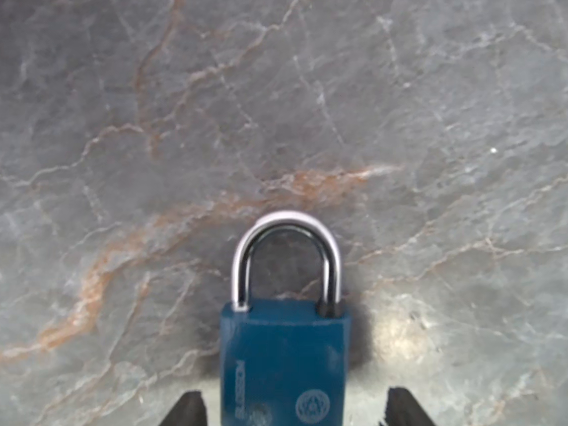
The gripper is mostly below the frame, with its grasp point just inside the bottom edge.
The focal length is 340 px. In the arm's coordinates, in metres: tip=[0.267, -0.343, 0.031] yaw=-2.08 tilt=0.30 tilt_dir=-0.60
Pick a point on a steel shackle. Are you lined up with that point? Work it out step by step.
Steel shackle: pixel (284, 220)
Spot straight below the gripper: (285, 405)
Error right in the image ≈ 0.000 m
Error up in the image ≈ 0.049 m
Image right, in the arm's axes = (cos(yaw), sin(yaw)) = (cos(-2.08), sin(-2.08)) = (-0.487, -0.873)
Image up, in the arm's axes = (-sin(yaw), cos(yaw)) = (0.873, -0.487)
Move = error right × image right + error up × image up = 0.000 × (-0.487, -0.873) + 0.049 × (0.873, -0.487) = (0.043, -0.024) m
Target = tip + move = (0.267, -0.343) + (0.043, -0.024) = (0.310, -0.367) m
Distance to move = √(0.043² + (-0.024)²) = 0.049 m
Lined up (within 0.02 m)? 0.049 ≥ 0.02, so no
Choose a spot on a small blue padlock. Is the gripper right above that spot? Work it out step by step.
Small blue padlock: pixel (284, 340)
Spot straight below the gripper: (285, 405)
Error right in the image ≈ 0.000 m
Error up in the image ≈ 0.019 m
Image right, in the arm's axes = (cos(yaw), sin(yaw)) = (cos(-2.08), sin(-2.08)) = (-0.487, -0.873)
Image up, in the arm's axes = (-sin(yaw), cos(yaw)) = (0.873, -0.487)
Move = error right × image right + error up × image up = 0.000 × (-0.487, -0.873) + 0.019 × (0.873, -0.487) = (0.017, -0.009) m
Target = tip + move = (0.267, -0.343) + (0.017, -0.009) = (0.284, -0.352) m
Distance to move = √(0.017² + (-0.009)²) = 0.019 m
Lined up (within 0.02 m)? 0.019 < 0.02, so yes
